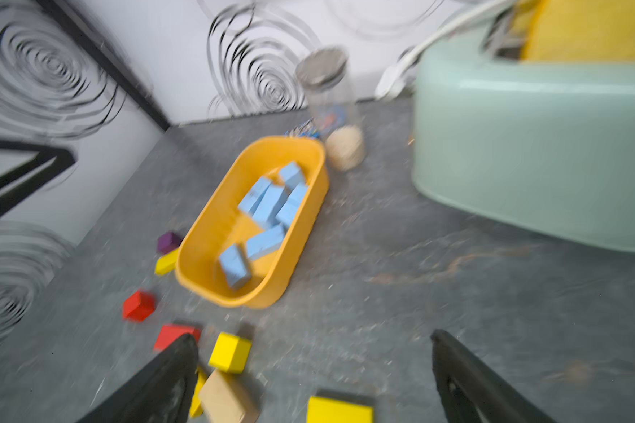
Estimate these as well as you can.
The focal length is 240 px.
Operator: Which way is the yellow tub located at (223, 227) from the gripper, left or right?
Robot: left
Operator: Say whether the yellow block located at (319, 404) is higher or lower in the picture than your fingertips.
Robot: lower
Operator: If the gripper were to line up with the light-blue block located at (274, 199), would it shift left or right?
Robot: left
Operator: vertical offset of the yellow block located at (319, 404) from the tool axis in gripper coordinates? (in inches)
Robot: 6.8 in down
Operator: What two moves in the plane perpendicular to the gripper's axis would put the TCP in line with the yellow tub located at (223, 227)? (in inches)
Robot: 5.9 in left / 4.7 in down
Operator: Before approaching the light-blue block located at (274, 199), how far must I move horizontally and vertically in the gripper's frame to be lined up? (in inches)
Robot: 2.5 in left / 2.8 in down
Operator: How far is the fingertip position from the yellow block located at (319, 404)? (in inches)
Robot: ~7.3 in
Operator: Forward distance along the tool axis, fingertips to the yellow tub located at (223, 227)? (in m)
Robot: ~0.279 m
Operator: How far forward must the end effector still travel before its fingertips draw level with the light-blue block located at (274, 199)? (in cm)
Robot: ~27.4 cm
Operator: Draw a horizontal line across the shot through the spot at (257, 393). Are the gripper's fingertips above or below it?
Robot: above
